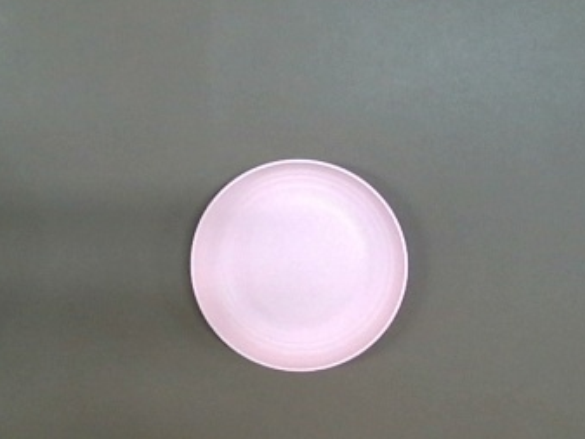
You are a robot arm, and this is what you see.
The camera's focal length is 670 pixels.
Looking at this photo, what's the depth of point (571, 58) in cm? 58.9 cm.
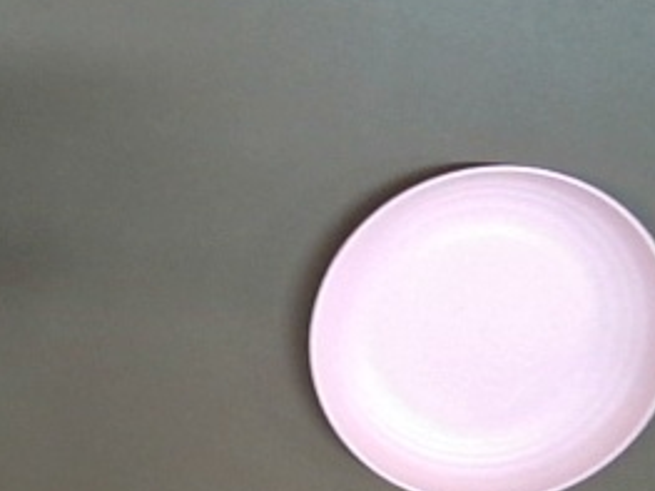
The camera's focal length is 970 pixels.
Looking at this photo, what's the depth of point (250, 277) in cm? 55.1 cm.
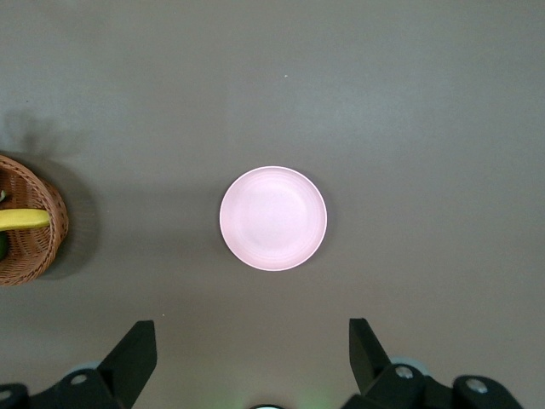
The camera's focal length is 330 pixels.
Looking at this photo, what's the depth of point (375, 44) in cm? 56.2 cm.
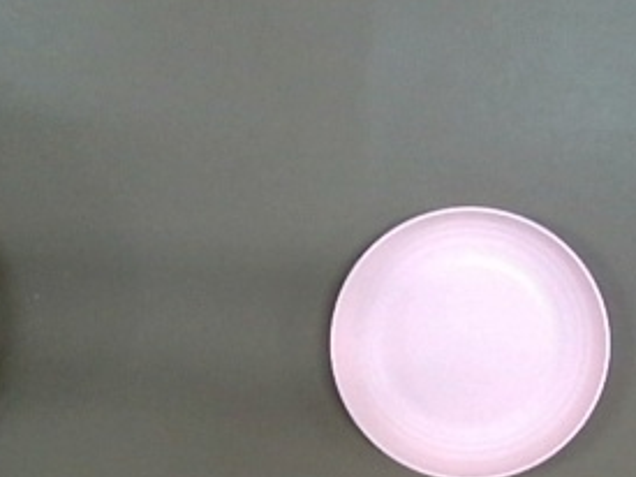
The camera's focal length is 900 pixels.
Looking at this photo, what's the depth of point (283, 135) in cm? 65.1 cm.
